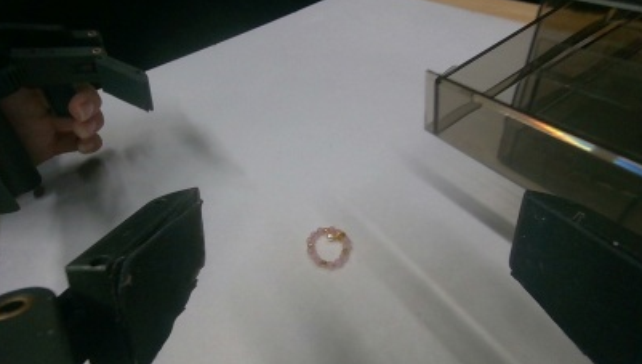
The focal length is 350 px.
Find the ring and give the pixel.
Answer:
(330, 249)

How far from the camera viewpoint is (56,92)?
0.745 feet

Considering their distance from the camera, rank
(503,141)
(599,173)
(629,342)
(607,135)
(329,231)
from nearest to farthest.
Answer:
(629,342) → (599,173) → (503,141) → (607,135) → (329,231)

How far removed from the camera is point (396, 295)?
176 millimetres

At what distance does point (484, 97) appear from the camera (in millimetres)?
120

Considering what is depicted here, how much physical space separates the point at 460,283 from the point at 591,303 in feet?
0.362

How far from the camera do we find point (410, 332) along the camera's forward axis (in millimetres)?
162

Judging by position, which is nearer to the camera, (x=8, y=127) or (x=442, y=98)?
(x=442, y=98)

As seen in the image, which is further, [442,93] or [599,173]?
[442,93]

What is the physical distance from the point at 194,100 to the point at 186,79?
0.175 feet

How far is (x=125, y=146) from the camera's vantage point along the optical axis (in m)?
0.310

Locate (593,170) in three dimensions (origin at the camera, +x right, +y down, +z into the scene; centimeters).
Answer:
(7.9, -0.3, 10.0)

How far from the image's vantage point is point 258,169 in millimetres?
261

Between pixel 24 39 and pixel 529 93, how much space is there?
0.972 ft

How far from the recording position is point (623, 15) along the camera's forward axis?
0.466ft

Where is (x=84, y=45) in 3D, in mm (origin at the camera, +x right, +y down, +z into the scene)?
(-154, -88, 225)

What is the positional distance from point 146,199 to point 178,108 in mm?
123

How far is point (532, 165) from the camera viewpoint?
0.391 feet
